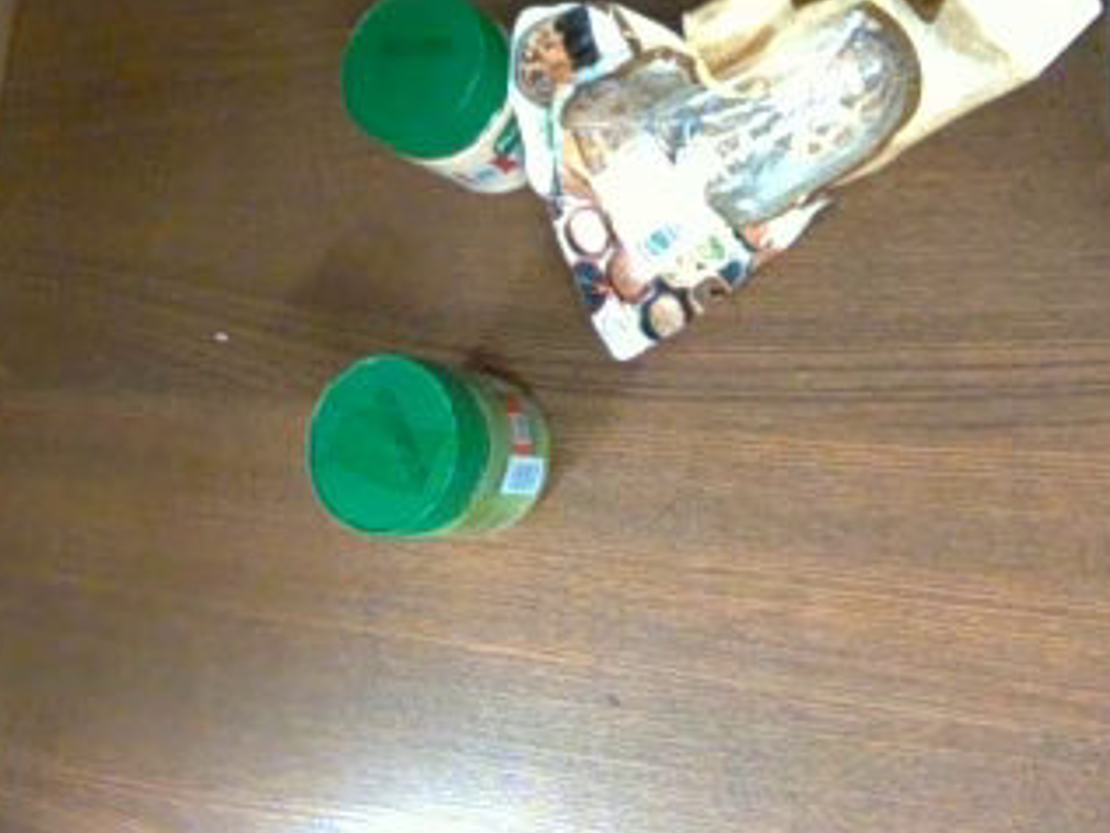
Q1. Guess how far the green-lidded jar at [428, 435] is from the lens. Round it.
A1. I'd estimate 16 inches.

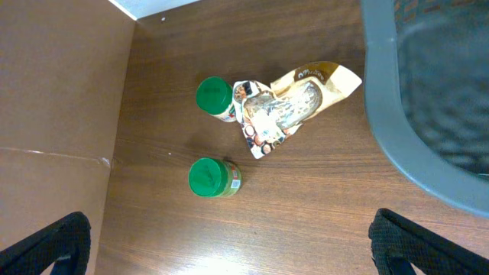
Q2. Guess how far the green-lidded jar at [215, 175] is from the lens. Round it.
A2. I'd estimate 16 inches.

